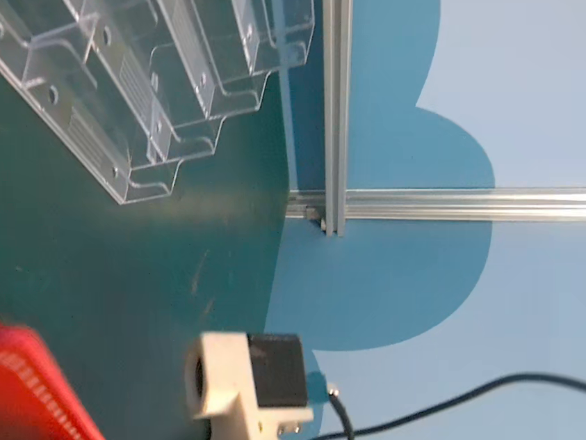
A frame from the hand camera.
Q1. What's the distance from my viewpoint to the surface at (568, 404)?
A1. 695 mm

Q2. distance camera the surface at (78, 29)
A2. 187 mm

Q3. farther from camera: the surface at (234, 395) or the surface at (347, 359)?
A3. The surface at (347, 359)

